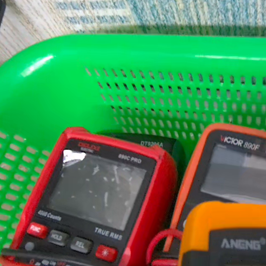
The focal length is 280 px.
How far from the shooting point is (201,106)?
218 millimetres

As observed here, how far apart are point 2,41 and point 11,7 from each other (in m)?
0.06

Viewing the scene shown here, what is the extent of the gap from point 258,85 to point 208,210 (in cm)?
10.9

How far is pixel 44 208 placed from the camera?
0.20 meters

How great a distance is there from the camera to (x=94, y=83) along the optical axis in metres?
0.25

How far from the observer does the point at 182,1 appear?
242mm

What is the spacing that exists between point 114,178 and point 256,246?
0.356 ft

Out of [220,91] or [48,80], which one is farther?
[48,80]

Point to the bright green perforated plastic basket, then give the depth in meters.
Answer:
(257,51), 0.169 meters

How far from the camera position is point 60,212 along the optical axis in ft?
0.63

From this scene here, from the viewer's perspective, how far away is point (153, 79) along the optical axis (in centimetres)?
21.6

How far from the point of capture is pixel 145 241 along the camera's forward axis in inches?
6.65

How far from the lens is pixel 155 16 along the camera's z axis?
0.26m

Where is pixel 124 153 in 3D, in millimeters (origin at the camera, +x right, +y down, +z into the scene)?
(-3, 13, 193)

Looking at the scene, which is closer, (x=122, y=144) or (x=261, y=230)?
(x=261, y=230)

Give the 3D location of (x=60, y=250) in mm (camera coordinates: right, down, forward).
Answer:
(-40, 64, 178)

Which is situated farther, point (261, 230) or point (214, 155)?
point (214, 155)

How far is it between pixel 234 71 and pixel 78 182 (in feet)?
0.40
